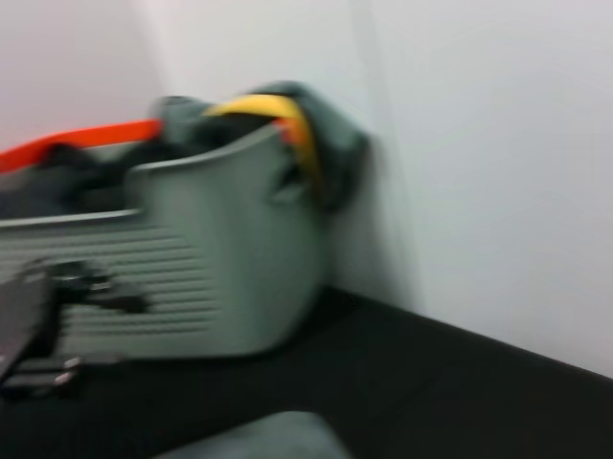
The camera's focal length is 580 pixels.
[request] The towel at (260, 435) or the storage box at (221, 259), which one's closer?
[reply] the towel
